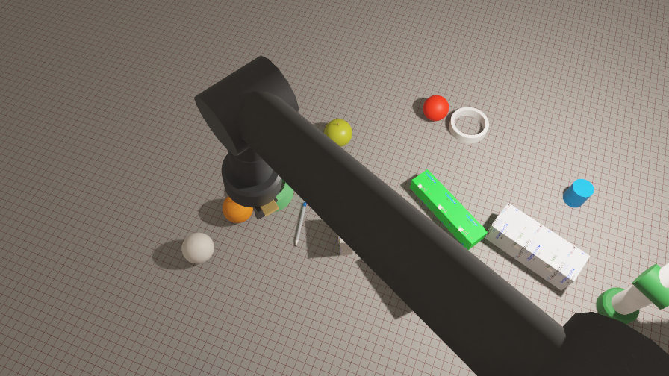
(1) How far into the scene is the box at pixel (537, 247), counting from the camera (centimeters)? A rough figure will do. Return JSON.
Solution: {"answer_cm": 98}
(2) How far back from the lens is the spot at pixel (102, 254) (centimeters)? A rough figure will do. Return JSON.
Solution: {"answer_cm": 107}
(3) what is distance of the spot at pixel (205, 127) to the camera
(in centimeters) A rough figure will do. Return JSON.
Solution: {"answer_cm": 122}
